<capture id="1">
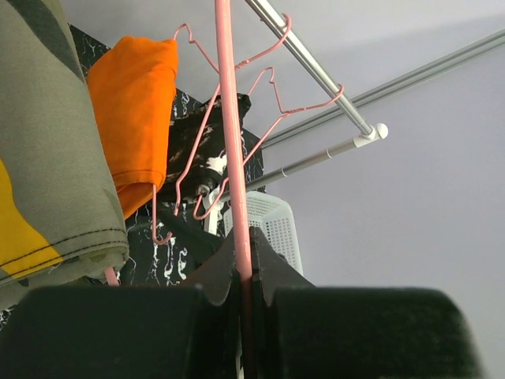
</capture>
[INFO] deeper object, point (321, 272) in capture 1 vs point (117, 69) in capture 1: point (321, 272) in capture 1
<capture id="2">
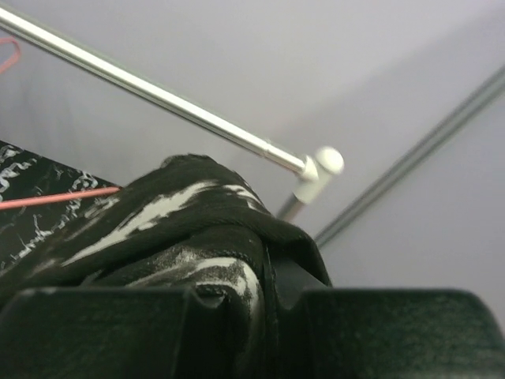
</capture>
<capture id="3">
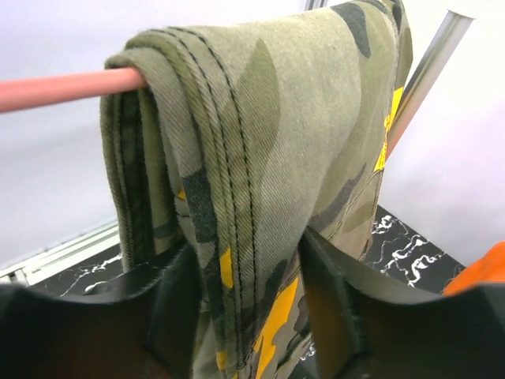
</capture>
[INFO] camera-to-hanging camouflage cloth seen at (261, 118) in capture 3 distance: 0.090 meters
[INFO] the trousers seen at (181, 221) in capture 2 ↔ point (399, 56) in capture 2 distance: 0.584 meters
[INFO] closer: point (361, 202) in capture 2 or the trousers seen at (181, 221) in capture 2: the trousers seen at (181, 221) in capture 2
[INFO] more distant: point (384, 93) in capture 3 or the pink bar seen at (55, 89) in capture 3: point (384, 93) in capture 3
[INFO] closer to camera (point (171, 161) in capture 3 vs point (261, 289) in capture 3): point (171, 161) in capture 3
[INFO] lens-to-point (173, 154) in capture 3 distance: 0.085 meters
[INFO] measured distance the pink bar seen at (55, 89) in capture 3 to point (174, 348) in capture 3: 0.075 meters
